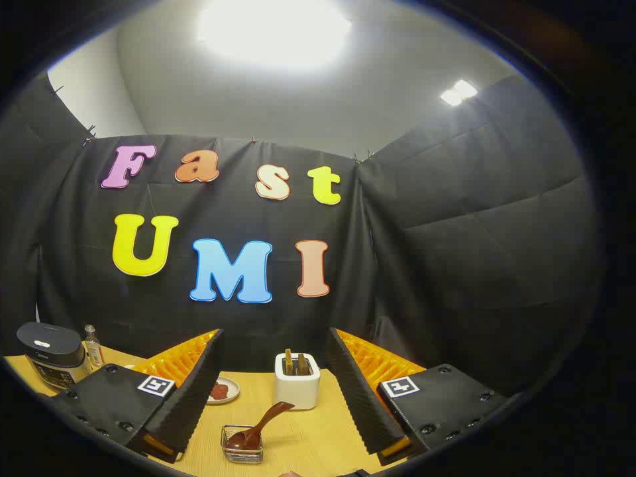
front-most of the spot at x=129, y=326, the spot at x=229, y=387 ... The spot at x=229, y=387
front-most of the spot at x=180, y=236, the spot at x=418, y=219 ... The spot at x=180, y=236
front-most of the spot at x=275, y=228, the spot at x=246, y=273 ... The spot at x=246, y=273
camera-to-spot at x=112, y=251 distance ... 64.3 cm
